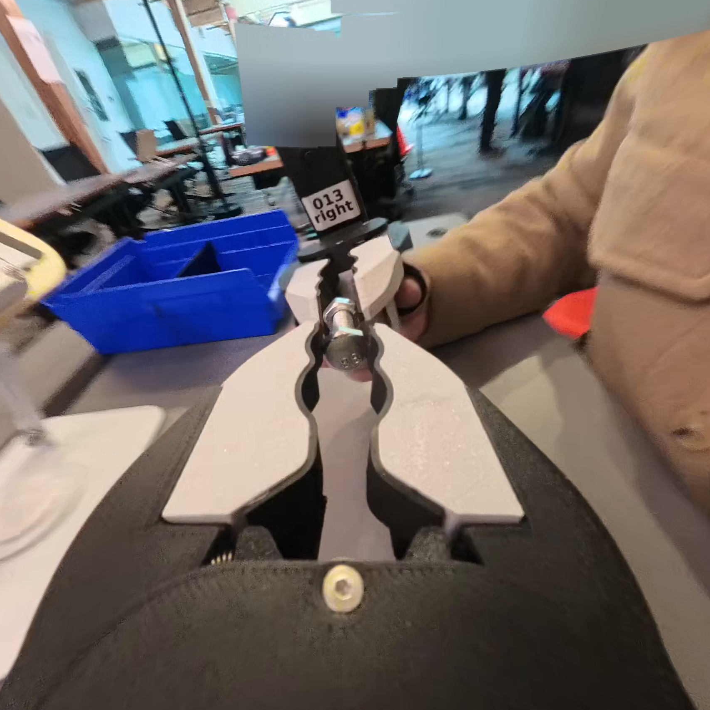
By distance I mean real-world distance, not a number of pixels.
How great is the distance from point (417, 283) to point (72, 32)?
7.791 m

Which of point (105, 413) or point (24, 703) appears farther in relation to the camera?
point (105, 413)

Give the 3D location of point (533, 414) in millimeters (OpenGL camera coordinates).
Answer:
(152, -50, -293)

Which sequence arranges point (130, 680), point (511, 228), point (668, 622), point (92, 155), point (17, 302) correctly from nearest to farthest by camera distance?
point (130, 680)
point (668, 622)
point (17, 302)
point (511, 228)
point (92, 155)

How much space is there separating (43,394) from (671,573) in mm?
634

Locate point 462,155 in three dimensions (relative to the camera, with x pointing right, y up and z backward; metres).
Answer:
(1.305, 2.464, -4.153)

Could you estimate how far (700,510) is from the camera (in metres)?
0.220

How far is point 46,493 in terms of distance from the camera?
0.290 m

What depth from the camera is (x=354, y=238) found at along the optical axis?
0.769 feet

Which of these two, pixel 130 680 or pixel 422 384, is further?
pixel 422 384

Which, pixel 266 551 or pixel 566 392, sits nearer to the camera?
pixel 266 551

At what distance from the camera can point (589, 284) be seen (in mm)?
408

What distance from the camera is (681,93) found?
0.212 metres

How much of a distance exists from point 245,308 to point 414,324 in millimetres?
227

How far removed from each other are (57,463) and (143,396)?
9.9cm

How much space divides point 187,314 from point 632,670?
0.459m

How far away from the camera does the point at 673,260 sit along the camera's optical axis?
8.21 inches

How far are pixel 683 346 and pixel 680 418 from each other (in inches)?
1.76

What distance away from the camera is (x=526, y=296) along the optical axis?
0.374 metres

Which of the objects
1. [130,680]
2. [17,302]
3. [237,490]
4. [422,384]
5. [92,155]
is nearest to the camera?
[130,680]

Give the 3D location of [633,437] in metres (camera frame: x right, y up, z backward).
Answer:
(0.213, -0.063, -0.264)

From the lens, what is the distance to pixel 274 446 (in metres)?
0.075

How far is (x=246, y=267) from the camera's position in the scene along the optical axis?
0.585 metres
